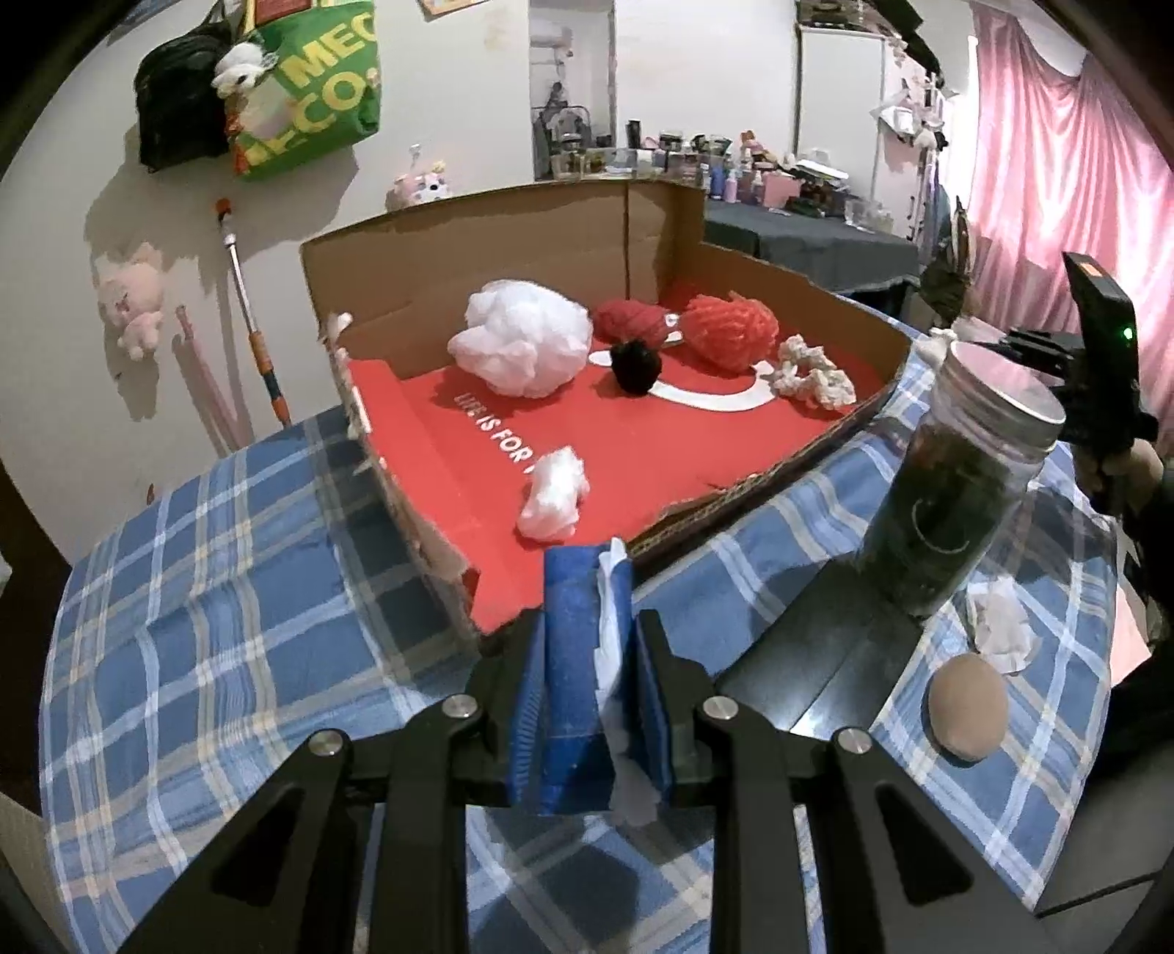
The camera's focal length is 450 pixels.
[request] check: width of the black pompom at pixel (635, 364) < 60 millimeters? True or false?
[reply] true
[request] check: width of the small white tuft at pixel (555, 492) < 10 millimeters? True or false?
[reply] false
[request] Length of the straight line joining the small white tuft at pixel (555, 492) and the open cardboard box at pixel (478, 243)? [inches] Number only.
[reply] 9.2
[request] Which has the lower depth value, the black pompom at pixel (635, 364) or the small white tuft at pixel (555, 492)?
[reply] small white tuft
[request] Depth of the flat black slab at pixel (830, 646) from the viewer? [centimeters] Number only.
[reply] 10.7
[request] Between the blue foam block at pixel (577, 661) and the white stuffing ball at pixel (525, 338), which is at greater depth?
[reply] white stuffing ball
